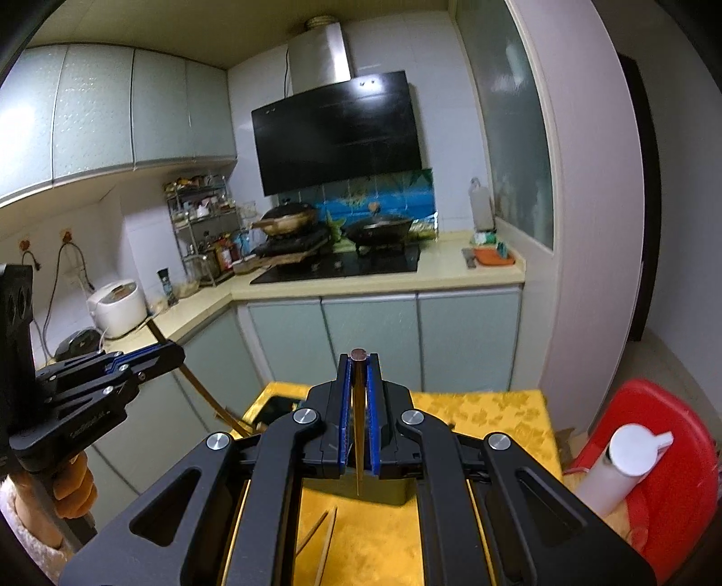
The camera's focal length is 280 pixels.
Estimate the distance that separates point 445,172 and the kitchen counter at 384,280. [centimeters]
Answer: That's roughly 72.3 cm.
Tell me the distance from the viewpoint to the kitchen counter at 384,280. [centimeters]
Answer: Looks like 97.4 cm.
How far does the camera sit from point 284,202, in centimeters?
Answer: I'd say 125.4 cm.
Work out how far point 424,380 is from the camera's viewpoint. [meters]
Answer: Roughly 1.100 m.
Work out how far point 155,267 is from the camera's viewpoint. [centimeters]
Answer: I'd say 110.8 cm.
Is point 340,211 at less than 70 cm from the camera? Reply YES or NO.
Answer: NO.
